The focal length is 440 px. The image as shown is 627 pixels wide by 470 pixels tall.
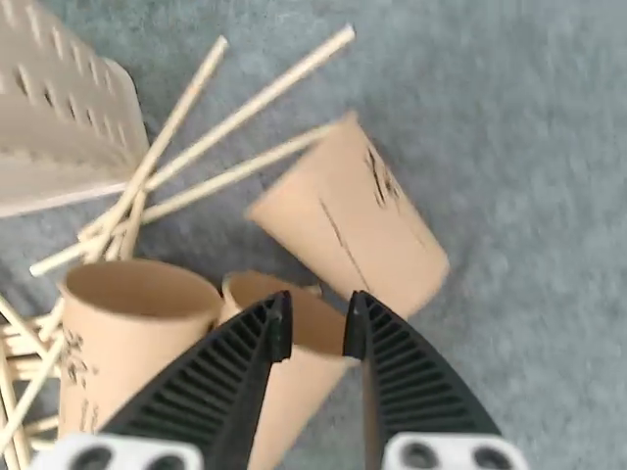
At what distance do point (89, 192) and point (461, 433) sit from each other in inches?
9.17

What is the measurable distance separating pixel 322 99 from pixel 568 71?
14.0cm

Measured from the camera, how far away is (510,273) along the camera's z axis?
0.859 feet

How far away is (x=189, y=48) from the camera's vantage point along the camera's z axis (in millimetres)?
251

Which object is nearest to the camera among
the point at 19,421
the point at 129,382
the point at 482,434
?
the point at 482,434

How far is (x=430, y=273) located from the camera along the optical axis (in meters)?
0.223

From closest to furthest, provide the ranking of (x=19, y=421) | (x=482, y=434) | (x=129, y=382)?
(x=482, y=434)
(x=129, y=382)
(x=19, y=421)

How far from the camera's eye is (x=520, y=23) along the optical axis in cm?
25.2

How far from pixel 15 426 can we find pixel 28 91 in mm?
187

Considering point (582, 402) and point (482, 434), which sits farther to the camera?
point (582, 402)

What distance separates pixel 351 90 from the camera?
0.831 feet

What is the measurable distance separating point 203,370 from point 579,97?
260mm

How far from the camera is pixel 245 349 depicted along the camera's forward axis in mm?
104

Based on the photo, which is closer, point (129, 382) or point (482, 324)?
point (129, 382)

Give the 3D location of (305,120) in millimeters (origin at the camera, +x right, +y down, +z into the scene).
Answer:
(-2, -63, 254)

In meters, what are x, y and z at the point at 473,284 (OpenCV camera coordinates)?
(0.097, 0.032, 0.263)

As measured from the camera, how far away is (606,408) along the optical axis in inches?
10.68

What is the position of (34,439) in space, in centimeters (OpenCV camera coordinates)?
(-15.6, 11.9, 25.3)

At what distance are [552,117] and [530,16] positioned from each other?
58mm

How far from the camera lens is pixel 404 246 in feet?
0.711

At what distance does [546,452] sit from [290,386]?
0.186 m

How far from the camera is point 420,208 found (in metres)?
0.259
